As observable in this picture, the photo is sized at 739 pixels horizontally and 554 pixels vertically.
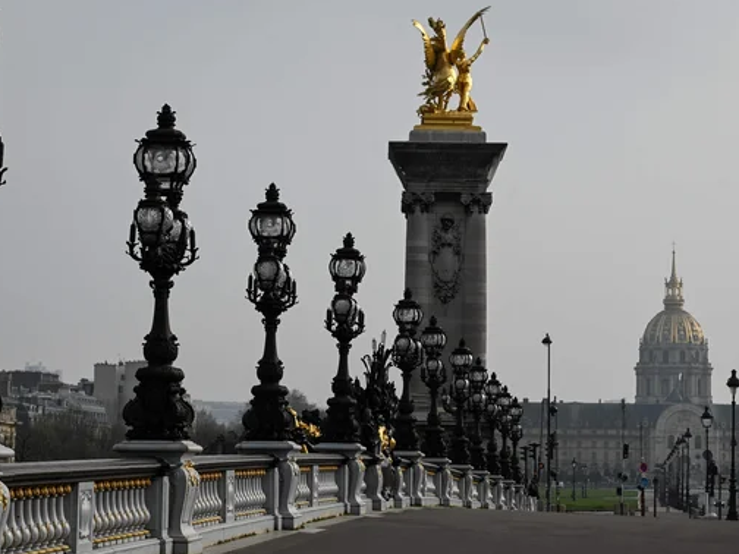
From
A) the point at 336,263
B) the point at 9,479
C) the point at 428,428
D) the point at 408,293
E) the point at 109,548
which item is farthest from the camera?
the point at 428,428

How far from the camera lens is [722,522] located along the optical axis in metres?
37.3

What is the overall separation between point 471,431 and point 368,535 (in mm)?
49391

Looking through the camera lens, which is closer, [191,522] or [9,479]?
[9,479]

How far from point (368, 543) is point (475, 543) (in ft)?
5.56

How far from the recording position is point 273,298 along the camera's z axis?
2851cm

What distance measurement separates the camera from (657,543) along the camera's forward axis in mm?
26472

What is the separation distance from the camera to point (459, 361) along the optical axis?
53.2 metres

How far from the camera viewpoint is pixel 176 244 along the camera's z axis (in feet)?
71.3

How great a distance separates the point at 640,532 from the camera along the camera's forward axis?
2975 centimetres

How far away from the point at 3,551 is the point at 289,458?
12.7m

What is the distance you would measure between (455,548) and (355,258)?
454 inches

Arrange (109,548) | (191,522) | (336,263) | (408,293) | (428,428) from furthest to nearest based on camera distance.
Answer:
1. (428,428)
2. (408,293)
3. (336,263)
4. (191,522)
5. (109,548)

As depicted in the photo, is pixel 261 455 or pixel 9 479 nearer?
pixel 9 479

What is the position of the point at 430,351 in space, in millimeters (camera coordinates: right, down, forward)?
(1475, 1795, 47331)

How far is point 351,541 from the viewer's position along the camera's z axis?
81.4 ft

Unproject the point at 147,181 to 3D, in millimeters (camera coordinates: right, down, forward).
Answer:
(-2515, -1087, 22119)

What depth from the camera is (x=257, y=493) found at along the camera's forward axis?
26.7m

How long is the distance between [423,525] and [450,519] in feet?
10.9

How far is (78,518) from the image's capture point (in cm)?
1741

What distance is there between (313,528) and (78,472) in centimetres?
1132

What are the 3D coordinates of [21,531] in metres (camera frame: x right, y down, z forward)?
(-2.84, 2.07, 15.90)

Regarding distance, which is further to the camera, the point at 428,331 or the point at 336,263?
the point at 428,331
